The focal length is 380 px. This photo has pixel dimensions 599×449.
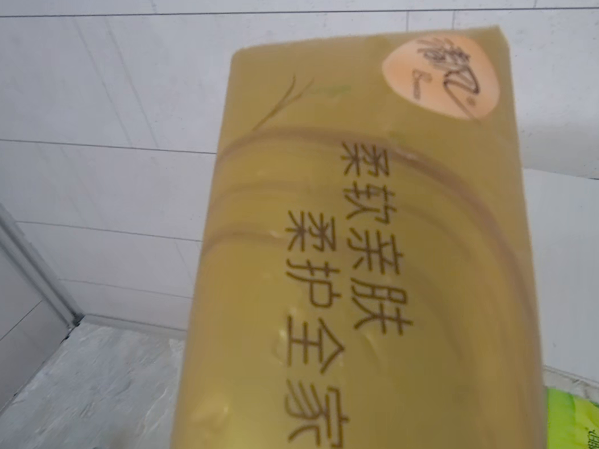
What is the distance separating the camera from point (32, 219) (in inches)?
28.35

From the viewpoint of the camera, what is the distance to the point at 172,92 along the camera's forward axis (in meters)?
0.472

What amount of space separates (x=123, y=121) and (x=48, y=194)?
0.765 ft

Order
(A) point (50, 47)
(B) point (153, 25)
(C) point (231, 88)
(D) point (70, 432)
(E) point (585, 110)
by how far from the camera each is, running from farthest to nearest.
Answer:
(D) point (70, 432) > (A) point (50, 47) > (B) point (153, 25) > (E) point (585, 110) > (C) point (231, 88)

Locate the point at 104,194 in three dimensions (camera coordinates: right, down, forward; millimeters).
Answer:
(-278, -34, 618)

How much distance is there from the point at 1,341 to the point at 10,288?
88 millimetres

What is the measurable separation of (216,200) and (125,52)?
0.446 meters

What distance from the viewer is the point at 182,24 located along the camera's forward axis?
421mm

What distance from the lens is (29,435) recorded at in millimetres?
619

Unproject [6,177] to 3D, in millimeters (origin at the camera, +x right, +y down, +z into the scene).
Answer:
(-441, -60, 673)

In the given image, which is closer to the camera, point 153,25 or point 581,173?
point 581,173

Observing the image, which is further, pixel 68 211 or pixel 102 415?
pixel 68 211

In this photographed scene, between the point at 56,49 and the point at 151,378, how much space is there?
451 millimetres

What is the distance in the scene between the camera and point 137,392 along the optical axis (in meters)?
0.641

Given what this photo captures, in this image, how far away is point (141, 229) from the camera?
0.636 m

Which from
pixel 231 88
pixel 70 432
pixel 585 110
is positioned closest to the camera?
pixel 231 88

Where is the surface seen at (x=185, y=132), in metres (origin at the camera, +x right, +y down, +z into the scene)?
(-0.130, -0.096, 0.498)

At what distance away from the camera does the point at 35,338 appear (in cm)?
77.8

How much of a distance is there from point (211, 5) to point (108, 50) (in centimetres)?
14.2

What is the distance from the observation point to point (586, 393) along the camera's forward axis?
0.177 m

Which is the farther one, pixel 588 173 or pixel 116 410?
pixel 116 410

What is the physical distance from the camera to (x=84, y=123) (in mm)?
545

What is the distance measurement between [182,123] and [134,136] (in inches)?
3.08
